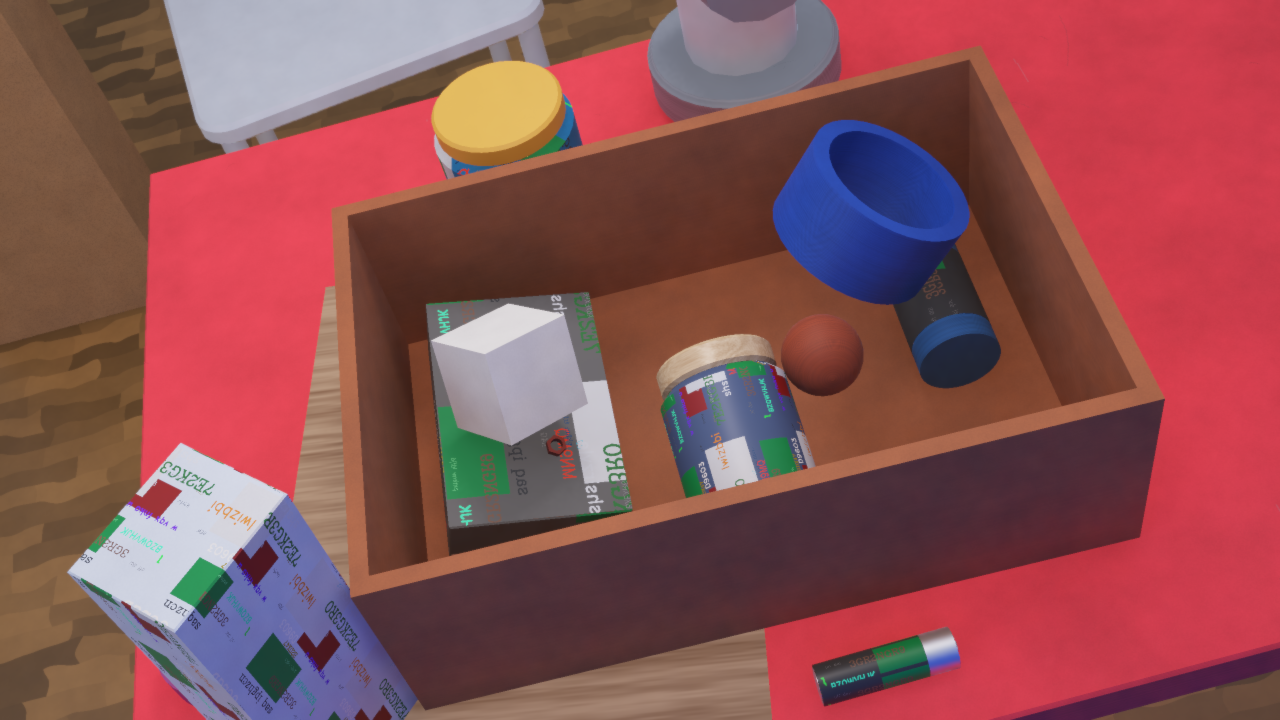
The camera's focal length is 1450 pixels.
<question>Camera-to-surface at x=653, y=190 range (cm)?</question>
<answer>84.7</answer>
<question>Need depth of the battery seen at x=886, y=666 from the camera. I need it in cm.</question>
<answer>70.3</answer>
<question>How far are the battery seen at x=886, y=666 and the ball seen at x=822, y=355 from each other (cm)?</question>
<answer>15.6</answer>
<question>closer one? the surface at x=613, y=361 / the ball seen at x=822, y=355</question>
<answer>ball seen at x=822, y=355</answer>
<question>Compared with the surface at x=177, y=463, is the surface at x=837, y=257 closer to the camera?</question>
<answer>Nope.</answer>
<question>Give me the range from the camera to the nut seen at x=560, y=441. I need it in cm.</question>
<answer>77.6</answer>
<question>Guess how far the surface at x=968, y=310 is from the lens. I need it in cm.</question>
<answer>79.5</answer>
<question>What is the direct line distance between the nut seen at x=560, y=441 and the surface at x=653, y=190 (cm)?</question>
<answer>16.7</answer>
